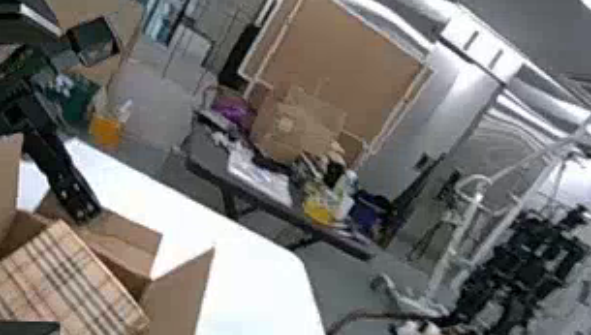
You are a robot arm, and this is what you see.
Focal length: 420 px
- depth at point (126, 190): 0.75 metres.
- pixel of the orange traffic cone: No orange traffic cone in view.
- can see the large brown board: True.
